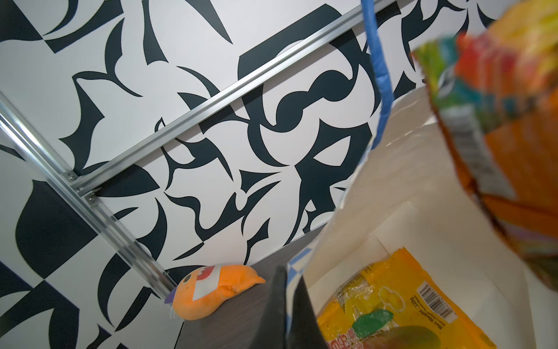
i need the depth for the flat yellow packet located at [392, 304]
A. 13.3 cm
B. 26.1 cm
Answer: B
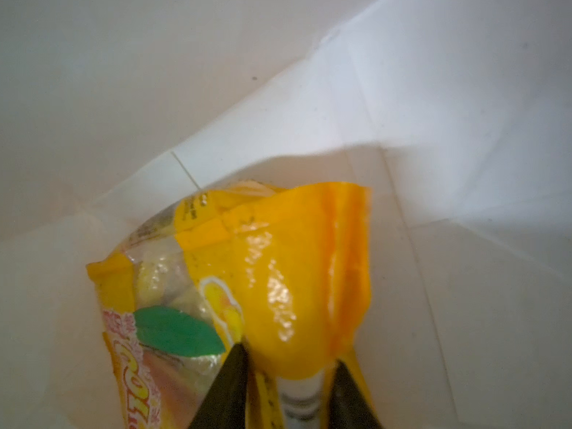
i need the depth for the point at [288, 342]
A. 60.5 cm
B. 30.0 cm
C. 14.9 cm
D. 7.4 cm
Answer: D
